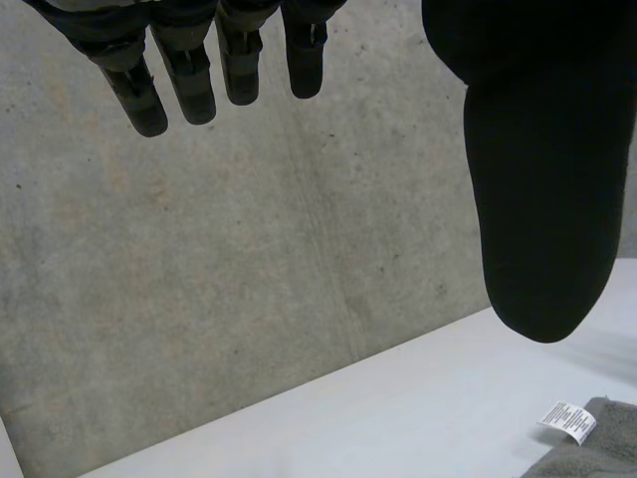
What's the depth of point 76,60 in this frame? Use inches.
24.4 in.

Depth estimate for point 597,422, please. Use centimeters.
38.3 cm.

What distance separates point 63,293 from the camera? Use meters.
0.616 m.

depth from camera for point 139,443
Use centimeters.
64.3 cm.

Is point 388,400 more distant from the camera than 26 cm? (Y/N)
Y.

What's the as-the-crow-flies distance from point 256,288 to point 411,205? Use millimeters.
340 mm.

